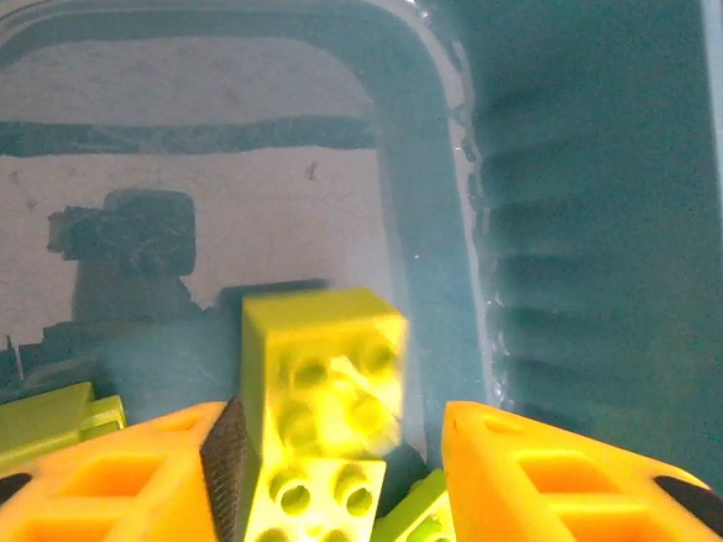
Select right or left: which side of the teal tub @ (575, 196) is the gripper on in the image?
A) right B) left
B) left
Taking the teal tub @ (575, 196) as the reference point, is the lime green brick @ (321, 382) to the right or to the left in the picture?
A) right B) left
B) left
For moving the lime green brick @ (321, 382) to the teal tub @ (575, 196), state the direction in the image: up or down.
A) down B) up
B) up
